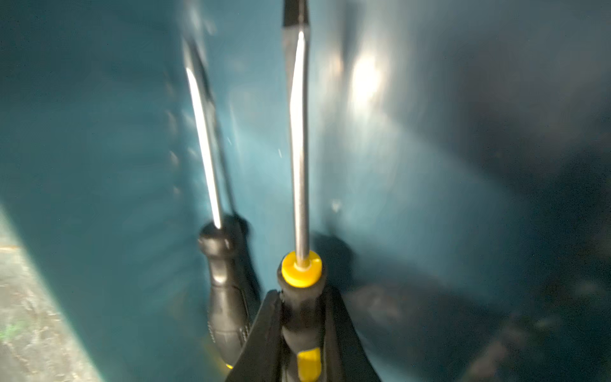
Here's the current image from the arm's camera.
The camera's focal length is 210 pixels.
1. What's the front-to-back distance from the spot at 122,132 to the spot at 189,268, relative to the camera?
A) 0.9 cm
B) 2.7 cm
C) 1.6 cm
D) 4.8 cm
D
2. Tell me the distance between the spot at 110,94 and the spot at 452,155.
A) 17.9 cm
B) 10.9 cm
B
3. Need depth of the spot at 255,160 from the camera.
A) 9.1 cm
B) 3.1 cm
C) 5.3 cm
A
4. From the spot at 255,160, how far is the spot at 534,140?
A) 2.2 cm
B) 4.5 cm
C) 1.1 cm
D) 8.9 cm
D
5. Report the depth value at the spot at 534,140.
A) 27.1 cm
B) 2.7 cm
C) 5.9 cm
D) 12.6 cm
C
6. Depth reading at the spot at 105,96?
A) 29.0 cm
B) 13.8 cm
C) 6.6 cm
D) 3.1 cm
C
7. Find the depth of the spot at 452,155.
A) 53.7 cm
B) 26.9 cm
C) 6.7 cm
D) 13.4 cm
C
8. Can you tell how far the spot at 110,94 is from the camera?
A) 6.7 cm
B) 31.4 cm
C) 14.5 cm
A
